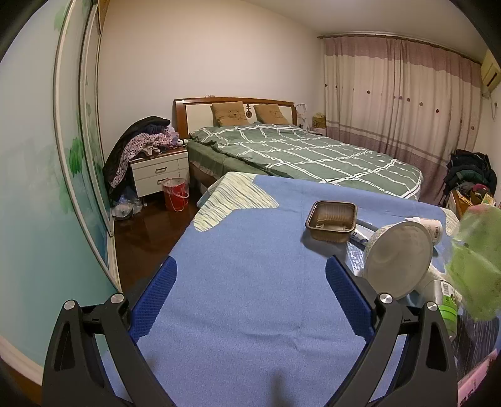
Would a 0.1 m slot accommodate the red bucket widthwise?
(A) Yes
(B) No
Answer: B
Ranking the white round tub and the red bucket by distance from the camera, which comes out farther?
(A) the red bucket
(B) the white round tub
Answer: A
